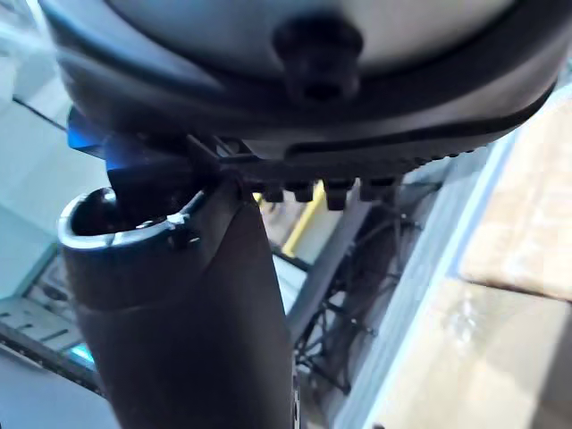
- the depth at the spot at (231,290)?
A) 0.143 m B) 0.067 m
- B
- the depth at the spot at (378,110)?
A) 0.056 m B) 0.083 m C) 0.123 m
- A
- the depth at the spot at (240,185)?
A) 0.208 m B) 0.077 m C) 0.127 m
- B
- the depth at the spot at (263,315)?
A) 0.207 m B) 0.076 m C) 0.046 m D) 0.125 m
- B
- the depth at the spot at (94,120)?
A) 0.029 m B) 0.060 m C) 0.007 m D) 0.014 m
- B
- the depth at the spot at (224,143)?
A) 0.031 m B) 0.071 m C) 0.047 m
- B
